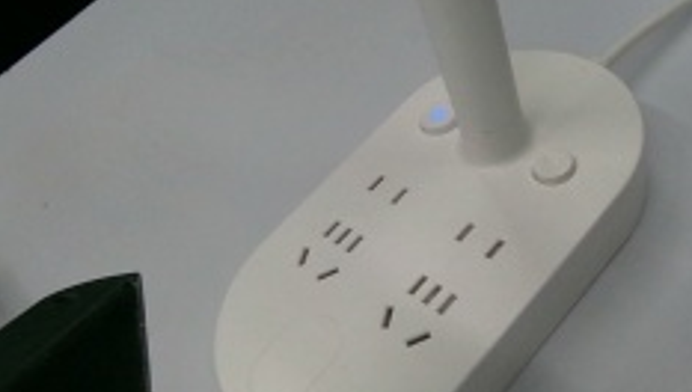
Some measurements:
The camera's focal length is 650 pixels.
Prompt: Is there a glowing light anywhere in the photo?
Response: Yes, one of the round buttons is glowing.

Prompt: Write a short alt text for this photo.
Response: White socket base with upright post

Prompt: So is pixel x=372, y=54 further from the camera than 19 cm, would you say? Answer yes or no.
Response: yes

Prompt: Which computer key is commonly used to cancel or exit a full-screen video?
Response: The Escape key

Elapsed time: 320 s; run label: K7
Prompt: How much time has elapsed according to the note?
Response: 320 s

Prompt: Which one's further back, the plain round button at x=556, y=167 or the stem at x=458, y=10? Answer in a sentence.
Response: It would be the plain round button.

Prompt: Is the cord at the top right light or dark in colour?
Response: The cord is light in colour.

